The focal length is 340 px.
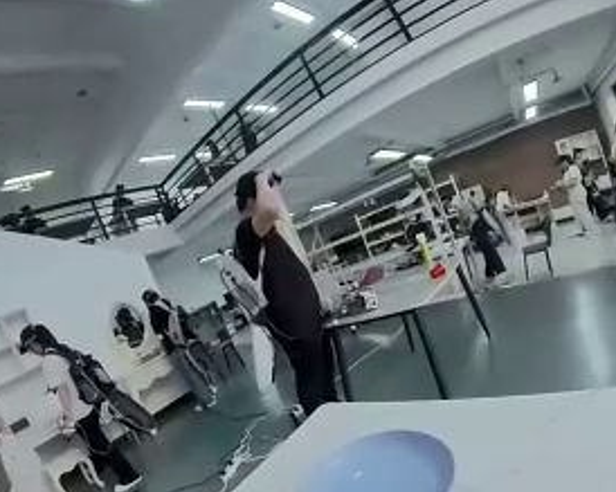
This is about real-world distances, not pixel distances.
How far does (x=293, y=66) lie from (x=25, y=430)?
572.3cm

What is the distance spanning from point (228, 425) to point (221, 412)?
0.470 m

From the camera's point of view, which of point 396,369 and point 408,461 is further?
point 396,369

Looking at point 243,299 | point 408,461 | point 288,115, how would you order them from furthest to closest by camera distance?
point 288,115 → point 243,299 → point 408,461

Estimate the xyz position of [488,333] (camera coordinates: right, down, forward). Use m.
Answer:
(1.466, 0.631, 2.537)

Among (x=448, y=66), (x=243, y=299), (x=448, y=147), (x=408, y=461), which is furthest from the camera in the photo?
(x=448, y=147)

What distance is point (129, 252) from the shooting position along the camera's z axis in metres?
4.301

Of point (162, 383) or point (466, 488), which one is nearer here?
point (466, 488)

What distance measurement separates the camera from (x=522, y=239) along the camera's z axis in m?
5.261

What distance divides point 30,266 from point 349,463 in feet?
13.474

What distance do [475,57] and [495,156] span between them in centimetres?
289.2

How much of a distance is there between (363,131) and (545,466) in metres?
4.750

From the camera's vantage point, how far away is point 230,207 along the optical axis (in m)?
5.474

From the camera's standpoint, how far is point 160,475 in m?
2.184

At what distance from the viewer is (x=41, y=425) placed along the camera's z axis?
8.225ft

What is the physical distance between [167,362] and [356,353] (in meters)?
2.260

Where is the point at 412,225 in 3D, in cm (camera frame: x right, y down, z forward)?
(131.9, -28.4, 438.7)

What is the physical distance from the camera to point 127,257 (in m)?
4.260

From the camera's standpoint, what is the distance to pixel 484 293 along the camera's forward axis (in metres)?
3.936

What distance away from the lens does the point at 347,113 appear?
13.873ft

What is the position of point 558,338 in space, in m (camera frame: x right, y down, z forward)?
(1.844, 0.556, 2.164)

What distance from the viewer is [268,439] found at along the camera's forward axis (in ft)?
7.254
